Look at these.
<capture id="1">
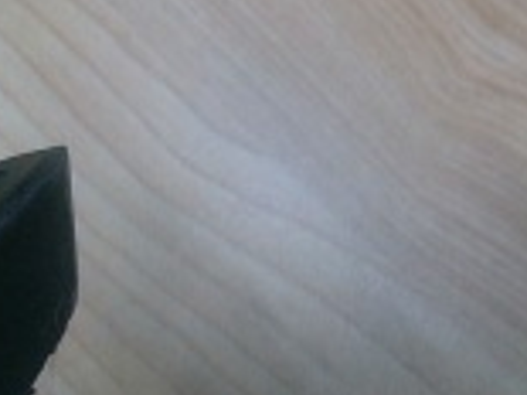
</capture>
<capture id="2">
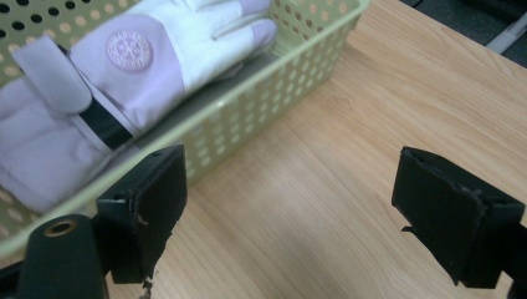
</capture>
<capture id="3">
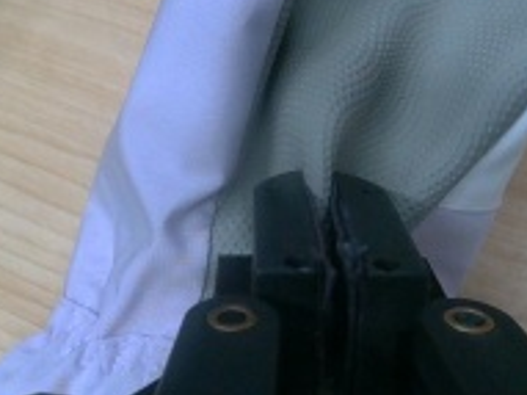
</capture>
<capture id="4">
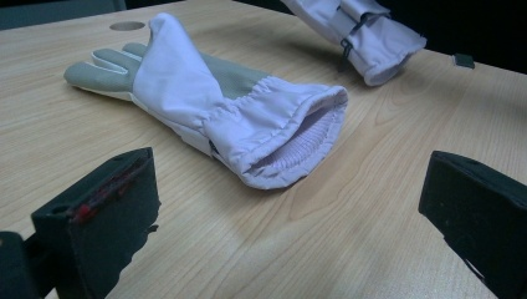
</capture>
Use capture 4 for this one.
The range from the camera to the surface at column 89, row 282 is 5.8 cm.
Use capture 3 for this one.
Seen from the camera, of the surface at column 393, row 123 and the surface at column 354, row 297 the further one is the surface at column 393, row 123.
